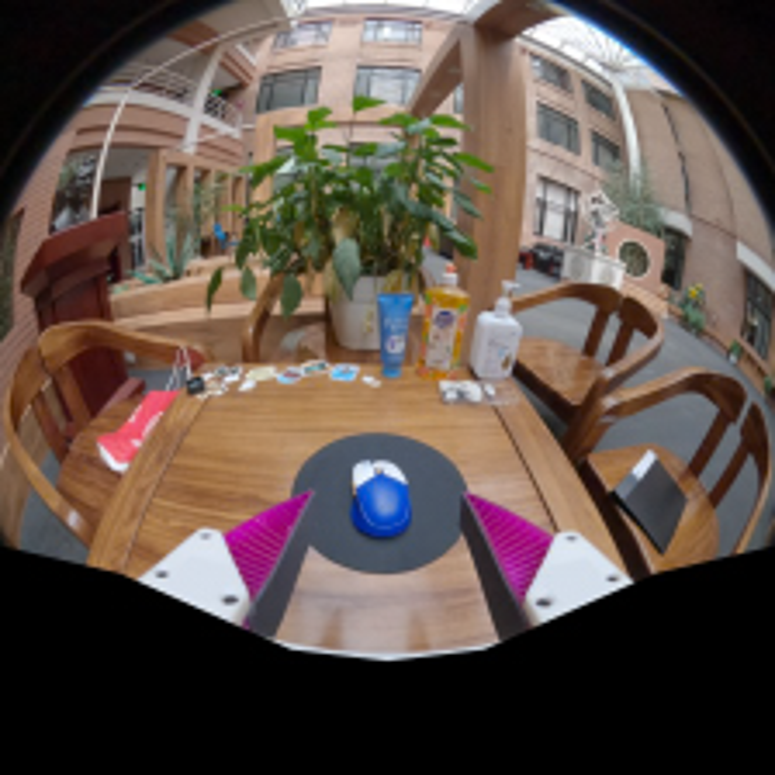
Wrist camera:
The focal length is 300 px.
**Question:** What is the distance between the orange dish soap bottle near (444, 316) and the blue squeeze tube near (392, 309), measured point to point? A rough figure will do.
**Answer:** It's about 9 cm.

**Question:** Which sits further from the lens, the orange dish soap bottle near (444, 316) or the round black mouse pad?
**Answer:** My answer is the orange dish soap bottle.

